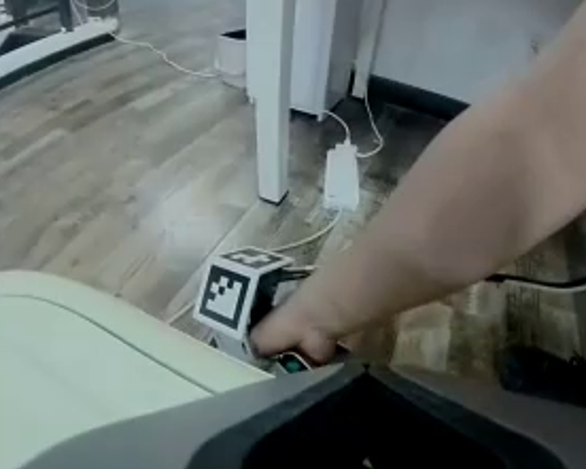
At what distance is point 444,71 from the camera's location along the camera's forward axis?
1031 mm

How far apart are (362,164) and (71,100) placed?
1.148 meters

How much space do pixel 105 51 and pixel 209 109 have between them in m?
1.037

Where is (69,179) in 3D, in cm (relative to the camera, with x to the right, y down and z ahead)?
(-60.7, -13.6, 80.7)

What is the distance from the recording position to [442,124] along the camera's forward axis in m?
1.112

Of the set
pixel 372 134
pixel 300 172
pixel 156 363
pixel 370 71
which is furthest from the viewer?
pixel 370 71

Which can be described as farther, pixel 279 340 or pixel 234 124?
pixel 234 124

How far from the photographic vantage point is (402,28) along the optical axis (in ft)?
3.301

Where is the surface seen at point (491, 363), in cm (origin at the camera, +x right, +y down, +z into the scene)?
(34.8, 24.5, 49.4)

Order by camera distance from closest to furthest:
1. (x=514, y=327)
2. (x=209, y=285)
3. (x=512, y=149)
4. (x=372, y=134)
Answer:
1. (x=512, y=149)
2. (x=209, y=285)
3. (x=514, y=327)
4. (x=372, y=134)

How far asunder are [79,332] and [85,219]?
720 millimetres

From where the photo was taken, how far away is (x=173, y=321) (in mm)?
559

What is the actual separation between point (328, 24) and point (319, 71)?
14.9cm

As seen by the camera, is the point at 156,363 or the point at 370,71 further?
the point at 370,71

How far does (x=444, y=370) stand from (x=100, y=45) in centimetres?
223.0

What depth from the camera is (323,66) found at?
0.917 metres

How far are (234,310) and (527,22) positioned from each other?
1.243m

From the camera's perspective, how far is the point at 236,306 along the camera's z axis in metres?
0.304

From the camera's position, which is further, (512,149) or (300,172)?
(300,172)

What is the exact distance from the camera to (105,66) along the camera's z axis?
1376mm

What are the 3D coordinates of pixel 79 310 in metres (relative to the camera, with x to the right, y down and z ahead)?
(-0.089, 0.032, 0.126)

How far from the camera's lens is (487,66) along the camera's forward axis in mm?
942

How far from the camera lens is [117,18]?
1.741m
